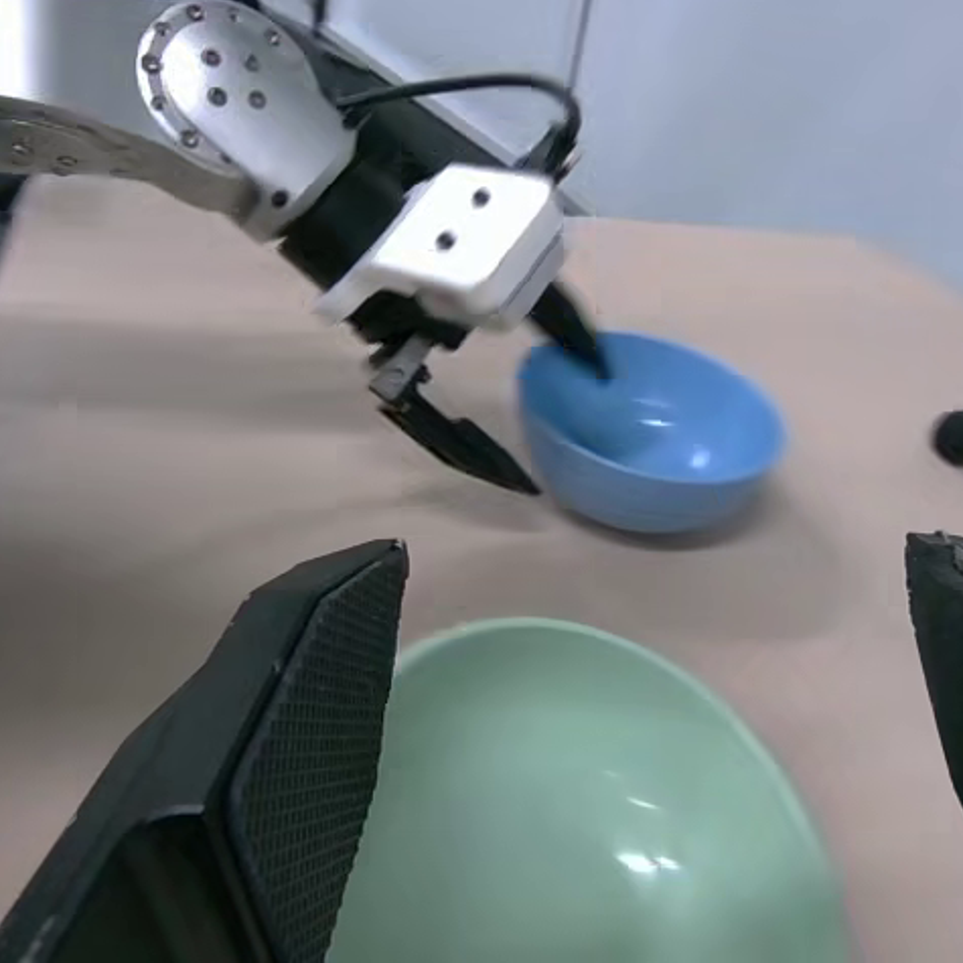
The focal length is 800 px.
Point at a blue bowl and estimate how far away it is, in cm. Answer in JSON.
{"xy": [665, 447], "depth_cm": 41.8}
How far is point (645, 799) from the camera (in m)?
0.26
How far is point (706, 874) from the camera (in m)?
0.24
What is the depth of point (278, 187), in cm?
25.9
